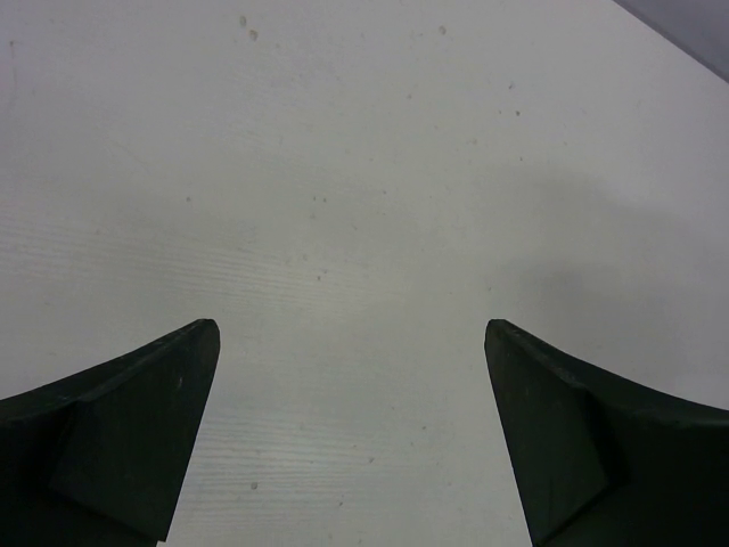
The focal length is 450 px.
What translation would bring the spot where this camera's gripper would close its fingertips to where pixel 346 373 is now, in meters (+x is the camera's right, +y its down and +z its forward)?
(-0.010, 0.045, 0.174)

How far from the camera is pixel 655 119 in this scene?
1.831ft

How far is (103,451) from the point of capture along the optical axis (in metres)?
0.09

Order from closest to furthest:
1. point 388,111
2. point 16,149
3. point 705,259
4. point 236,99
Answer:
point 16,149 → point 236,99 → point 388,111 → point 705,259

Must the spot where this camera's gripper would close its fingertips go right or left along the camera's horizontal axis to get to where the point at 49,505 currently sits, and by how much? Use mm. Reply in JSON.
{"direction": "left", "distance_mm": 45}

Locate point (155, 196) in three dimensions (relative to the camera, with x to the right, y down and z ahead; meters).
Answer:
(-0.135, -0.050, 0.275)

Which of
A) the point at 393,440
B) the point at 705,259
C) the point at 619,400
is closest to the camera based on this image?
the point at 619,400

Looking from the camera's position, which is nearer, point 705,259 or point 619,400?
point 619,400

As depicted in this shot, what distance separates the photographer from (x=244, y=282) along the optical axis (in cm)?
29.5

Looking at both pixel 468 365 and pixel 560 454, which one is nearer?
pixel 560 454

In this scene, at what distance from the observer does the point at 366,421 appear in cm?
32.6

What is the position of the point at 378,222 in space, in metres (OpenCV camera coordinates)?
(0.005, -0.042, 0.349)

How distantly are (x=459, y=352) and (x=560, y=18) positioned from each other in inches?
15.54

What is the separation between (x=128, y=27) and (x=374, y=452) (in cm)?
33.1

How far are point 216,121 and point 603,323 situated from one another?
1.361 ft

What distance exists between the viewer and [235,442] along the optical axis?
0.28m

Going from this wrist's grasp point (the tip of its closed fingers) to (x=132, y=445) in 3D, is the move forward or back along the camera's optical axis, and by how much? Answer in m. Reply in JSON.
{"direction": "back", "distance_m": 0.052}

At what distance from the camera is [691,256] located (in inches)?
22.17

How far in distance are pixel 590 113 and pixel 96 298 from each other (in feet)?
1.67

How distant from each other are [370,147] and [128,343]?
8.74 inches

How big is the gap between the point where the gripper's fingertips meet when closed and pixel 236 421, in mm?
170

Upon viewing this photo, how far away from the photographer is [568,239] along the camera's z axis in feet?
1.48

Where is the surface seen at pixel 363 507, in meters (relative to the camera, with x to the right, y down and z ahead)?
(-0.006, 0.166, 0.318)

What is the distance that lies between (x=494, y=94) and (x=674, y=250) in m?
0.32

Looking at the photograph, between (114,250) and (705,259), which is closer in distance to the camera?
(114,250)

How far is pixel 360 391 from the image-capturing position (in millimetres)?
326

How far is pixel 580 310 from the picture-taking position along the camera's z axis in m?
0.45
